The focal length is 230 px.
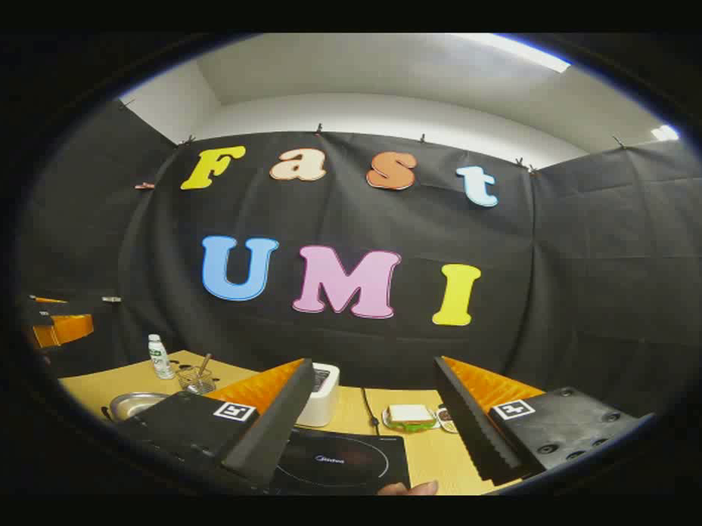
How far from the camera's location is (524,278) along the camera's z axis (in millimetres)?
711

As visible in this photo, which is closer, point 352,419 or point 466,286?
point 352,419

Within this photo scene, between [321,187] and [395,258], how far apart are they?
0.397m

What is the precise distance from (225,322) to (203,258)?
0.311 meters

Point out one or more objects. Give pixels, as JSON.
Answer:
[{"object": "cooktop", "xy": [343, 460]}]

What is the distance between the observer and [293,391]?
0.329 ft

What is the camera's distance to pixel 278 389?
0.317 ft

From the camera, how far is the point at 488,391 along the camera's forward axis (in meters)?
0.077

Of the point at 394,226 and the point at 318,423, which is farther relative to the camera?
the point at 394,226

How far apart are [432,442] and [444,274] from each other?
60.1 centimetres

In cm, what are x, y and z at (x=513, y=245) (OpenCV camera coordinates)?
(63.0, -9.4, 72.8)

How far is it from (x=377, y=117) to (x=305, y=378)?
1.147 metres

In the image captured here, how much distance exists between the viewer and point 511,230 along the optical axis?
734 millimetres

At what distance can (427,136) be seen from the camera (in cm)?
81.5

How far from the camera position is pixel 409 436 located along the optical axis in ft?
1.178

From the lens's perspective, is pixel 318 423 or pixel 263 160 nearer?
pixel 318 423

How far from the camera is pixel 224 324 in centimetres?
75.7

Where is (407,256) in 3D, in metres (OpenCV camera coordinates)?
(0.185, -0.026, 0.746)
